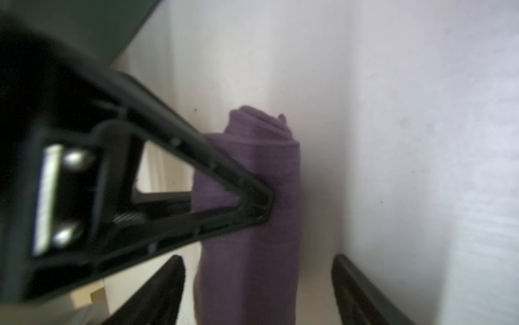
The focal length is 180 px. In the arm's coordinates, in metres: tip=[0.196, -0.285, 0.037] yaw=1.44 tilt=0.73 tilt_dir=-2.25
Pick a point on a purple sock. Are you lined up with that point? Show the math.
Purple sock: at (252, 253)
Spot straight below the gripper: (257, 266)
Offset right in the picture ≈ 0.005 m, after correcting for the viewing angle (in raw pixels, the point is left of the landing spot)
Offset up in the picture ≈ 0.015 m
Picture right, in the arm's axes = (cos(yaw), sin(yaw)) = (cos(1.44), sin(1.44)) = (0.130, 0.991)
Picture up, in the arm's axes = (-sin(yaw), cos(yaw)) = (-0.991, 0.130)
Move = offset right × picture right + offset up × picture up = 0.005 × (0.130, 0.991) + 0.015 × (-0.991, 0.130) = (-0.014, 0.007) m
Target = tip + move = (0.196, -0.285) + (-0.014, 0.007) = (0.182, -0.278) m
Length of the move = √((-0.014)² + 0.007²) = 0.016 m
Lined up (within 0.02 m)? 0.016 < 0.02, so yes
